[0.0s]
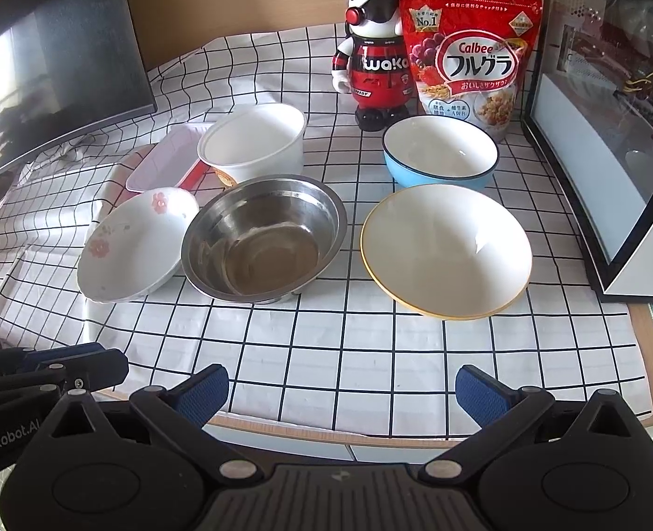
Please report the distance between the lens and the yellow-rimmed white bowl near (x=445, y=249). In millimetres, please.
~369 mm.
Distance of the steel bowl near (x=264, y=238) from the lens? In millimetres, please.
~415 mm.
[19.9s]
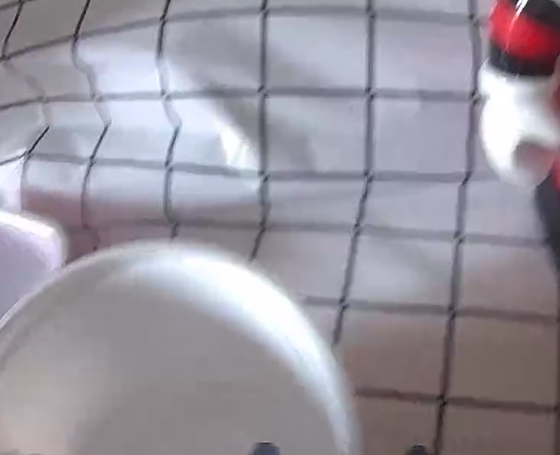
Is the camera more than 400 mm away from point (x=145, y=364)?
No.
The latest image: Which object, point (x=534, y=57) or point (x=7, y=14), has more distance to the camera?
Point (x=7, y=14).
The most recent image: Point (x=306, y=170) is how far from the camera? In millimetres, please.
~265 mm.
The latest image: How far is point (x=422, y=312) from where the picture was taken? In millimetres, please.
~237 mm.
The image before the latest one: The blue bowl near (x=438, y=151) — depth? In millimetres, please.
~433 mm.
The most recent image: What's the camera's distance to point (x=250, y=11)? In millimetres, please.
~255 mm.
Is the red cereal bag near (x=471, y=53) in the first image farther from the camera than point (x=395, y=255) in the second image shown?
Yes.
